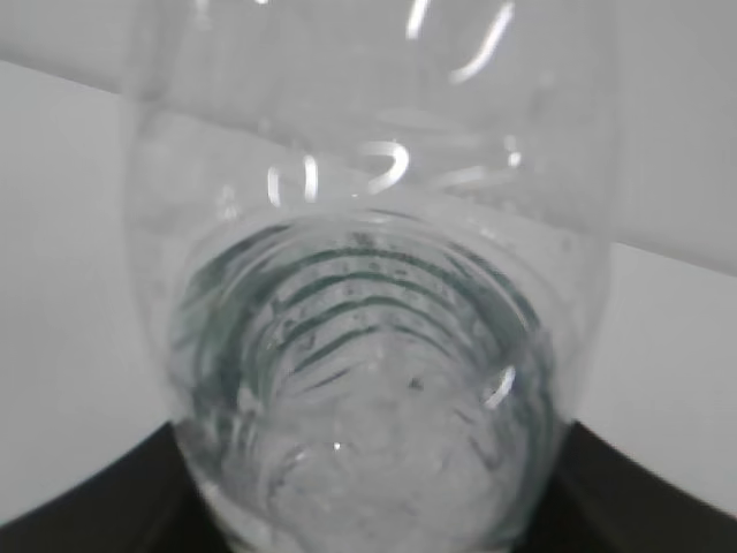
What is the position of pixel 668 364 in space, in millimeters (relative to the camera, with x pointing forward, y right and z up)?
(327, 170, -63)

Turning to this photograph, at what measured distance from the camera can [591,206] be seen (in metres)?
0.427

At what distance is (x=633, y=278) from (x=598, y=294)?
42 millimetres

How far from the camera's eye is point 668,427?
28.6 centimetres

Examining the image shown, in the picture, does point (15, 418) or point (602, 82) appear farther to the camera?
point (602, 82)

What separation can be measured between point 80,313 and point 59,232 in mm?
76

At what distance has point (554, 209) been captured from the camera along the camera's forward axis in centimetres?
42.5

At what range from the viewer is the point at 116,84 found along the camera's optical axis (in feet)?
1.670

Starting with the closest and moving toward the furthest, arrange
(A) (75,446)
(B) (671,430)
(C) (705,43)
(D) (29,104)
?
(A) (75,446)
(B) (671,430)
(C) (705,43)
(D) (29,104)

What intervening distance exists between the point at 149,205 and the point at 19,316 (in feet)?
0.393

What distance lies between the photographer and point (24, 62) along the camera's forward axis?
52.1 cm

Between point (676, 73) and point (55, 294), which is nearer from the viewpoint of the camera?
point (55, 294)

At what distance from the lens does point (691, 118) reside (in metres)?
0.389

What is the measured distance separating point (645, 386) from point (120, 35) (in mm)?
473

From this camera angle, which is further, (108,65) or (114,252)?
(108,65)

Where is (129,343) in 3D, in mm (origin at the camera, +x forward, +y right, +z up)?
(274, -117, -43)

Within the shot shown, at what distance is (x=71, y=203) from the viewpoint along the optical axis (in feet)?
1.184

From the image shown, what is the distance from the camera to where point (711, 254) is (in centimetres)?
44.0

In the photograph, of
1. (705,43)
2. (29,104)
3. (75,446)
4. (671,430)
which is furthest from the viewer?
(29,104)

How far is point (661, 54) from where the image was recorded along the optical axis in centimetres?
37.1

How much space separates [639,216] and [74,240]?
0.396 m

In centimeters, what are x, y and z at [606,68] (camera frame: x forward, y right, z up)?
(38.5, 15.9, 12.6)

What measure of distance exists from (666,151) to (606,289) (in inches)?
4.48
